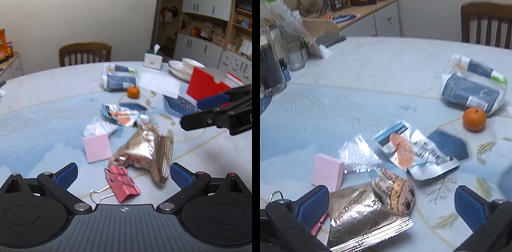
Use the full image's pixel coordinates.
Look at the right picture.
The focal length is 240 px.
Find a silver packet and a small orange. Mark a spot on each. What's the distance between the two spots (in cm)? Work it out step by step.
Silver packet: at (414, 151), depth ≈ 31.6 cm
Small orange: at (474, 119), depth ≈ 34.4 cm
Gap across the image ≈ 10.3 cm
Depth gap = 34.4 - 31.6 = 2.8 cm
Distance = sqrt(gap across the image^2 + depth gap^2) = sqrt(10.3^2 + 2.8^2) = 10.7 cm
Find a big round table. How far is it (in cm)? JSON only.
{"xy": [366, 65], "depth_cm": 57.6}
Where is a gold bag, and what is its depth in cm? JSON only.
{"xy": [366, 218], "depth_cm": 22.7}
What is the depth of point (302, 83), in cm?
54.7
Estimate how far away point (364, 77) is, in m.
0.526
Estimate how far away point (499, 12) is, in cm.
100.2
